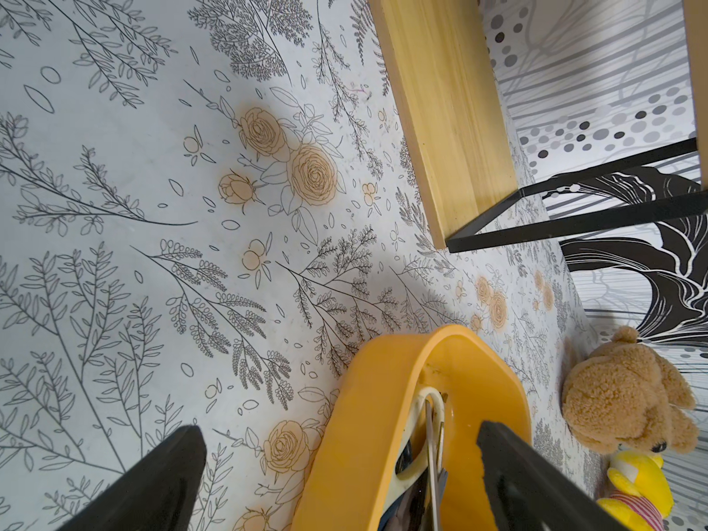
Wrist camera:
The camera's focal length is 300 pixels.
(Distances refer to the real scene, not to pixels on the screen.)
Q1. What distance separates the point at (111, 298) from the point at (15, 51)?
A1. 0.097 m

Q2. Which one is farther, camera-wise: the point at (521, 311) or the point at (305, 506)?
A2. the point at (521, 311)

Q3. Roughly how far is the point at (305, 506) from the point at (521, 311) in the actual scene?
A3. 0.359 m

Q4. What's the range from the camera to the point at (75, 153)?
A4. 0.119 m

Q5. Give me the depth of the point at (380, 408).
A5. 0.157 m

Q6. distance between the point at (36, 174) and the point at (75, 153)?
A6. 0.016 m

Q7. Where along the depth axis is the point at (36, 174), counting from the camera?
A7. 0.111 m

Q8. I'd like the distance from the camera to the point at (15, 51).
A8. 0.109 m

